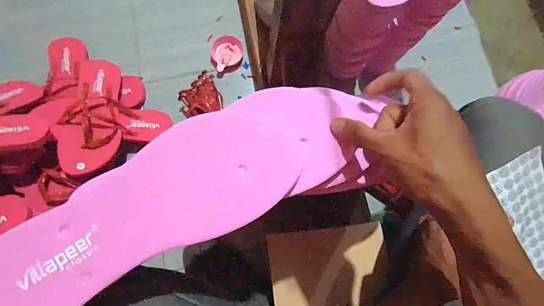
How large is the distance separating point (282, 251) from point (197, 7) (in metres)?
0.686

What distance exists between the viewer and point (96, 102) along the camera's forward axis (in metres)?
0.536

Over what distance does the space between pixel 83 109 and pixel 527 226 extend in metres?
0.665

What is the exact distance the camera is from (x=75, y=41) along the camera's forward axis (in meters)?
0.609

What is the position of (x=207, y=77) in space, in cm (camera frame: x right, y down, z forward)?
(-14.0, -16.3, 62.0)

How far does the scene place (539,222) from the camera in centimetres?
31.2

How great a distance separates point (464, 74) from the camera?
0.725 m

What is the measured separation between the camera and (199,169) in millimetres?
233

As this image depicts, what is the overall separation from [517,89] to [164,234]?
74.9 cm

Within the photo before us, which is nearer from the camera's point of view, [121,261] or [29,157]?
[121,261]

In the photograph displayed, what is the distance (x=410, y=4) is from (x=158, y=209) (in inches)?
18.98

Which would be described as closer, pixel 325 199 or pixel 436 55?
pixel 325 199

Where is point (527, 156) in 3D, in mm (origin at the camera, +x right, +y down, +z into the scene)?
(252, 3, 291)

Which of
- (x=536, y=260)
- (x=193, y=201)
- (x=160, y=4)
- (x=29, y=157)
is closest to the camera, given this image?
(x=193, y=201)

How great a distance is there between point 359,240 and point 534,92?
0.469 m

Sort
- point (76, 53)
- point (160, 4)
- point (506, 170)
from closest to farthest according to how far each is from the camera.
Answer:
point (506, 170) → point (76, 53) → point (160, 4)

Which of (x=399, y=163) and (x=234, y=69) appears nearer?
(x=399, y=163)

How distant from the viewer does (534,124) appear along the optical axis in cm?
34.0

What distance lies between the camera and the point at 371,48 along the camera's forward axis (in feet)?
1.770

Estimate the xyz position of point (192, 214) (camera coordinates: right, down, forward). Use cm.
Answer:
(-6.4, 4.9, 23.0)

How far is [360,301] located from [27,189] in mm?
567

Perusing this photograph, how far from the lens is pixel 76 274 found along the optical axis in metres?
0.204

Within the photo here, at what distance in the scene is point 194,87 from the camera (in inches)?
23.29
